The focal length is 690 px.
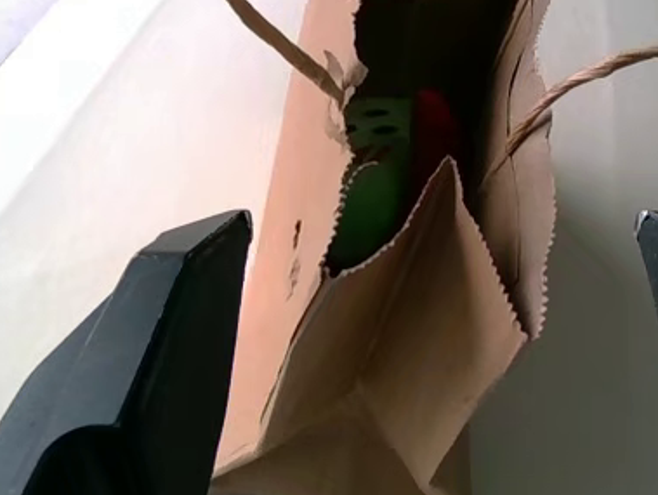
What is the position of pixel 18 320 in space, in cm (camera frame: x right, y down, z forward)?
(-12.2, 2.9, 28.3)

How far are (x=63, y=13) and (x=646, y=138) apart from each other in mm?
338

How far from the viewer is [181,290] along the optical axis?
7.4cm

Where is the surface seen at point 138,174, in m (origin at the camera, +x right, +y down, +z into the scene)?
(-0.089, -0.034, 0.329)

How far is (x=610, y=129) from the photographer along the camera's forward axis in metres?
0.346

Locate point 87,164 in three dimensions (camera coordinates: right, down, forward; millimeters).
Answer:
(-113, -39, 333)

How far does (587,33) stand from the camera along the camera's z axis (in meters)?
0.397

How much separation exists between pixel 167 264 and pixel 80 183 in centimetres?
26.7

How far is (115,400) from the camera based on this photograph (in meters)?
0.063

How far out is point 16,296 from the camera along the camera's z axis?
289mm

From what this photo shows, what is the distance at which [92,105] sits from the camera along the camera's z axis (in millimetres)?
356

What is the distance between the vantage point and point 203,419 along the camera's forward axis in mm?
80

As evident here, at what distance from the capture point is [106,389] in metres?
0.064

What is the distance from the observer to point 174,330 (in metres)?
0.071

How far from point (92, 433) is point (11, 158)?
0.304 meters
